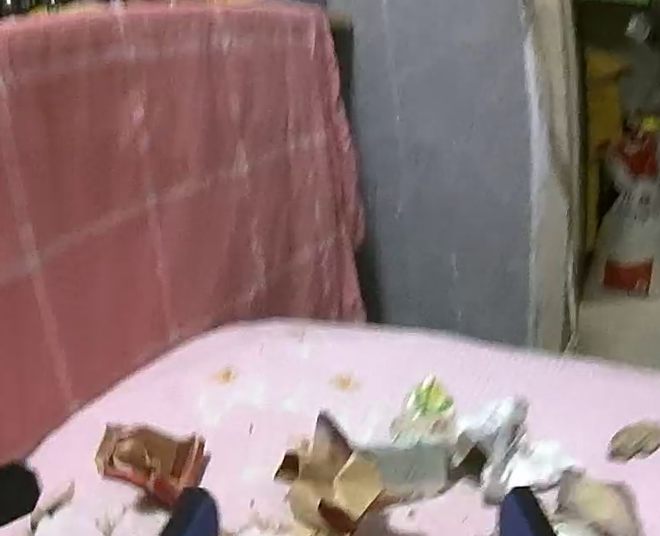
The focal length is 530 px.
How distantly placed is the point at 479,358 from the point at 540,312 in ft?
1.308

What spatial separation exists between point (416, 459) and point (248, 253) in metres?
0.296

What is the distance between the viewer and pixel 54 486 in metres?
0.223

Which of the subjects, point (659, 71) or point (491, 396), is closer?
point (491, 396)

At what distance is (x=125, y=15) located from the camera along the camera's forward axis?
1.036 feet

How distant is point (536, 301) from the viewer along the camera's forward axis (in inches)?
25.23

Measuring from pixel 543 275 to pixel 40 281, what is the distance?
557 mm

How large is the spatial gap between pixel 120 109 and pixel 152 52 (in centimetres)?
5.2

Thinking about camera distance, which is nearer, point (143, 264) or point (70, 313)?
point (70, 313)

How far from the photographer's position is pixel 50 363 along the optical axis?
11.63 inches

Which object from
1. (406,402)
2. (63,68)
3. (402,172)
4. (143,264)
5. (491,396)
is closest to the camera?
(406,402)

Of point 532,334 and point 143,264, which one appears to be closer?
point 143,264

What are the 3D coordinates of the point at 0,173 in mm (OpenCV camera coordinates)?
(-184, -62, 253)

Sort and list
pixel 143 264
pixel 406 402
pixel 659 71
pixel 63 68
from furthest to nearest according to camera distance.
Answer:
pixel 659 71
pixel 143 264
pixel 63 68
pixel 406 402

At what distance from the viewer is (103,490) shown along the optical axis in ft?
0.706

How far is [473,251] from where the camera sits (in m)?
0.651

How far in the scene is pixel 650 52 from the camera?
121.3cm

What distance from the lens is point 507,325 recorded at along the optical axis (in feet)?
2.191

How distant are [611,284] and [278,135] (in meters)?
1.260

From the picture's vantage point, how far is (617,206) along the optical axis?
1.334m

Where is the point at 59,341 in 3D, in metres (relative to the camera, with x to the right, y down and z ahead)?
(-0.171, 0.040, 0.300)

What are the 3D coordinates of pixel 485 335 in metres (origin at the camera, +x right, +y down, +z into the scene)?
(0.209, 0.087, 0.687)

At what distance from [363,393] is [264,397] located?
5.3 cm
